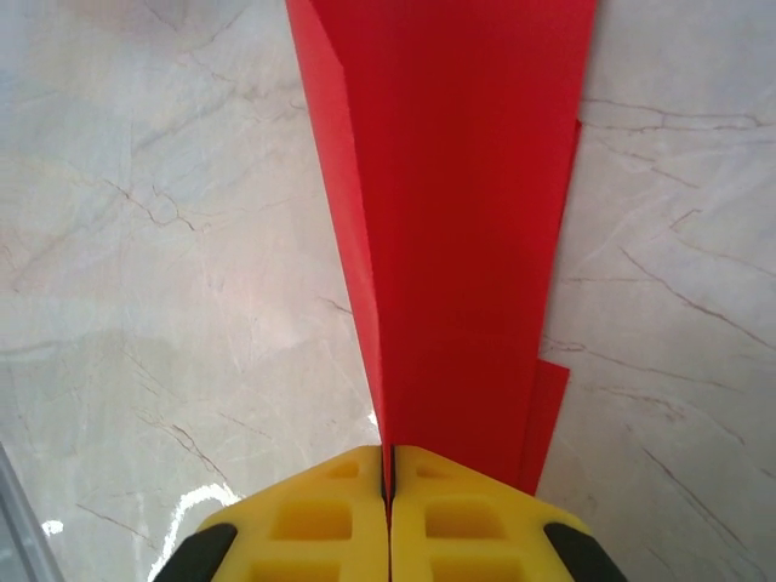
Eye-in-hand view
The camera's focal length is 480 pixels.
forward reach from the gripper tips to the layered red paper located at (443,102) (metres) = 0.038
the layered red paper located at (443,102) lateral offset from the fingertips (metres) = 0.011 right
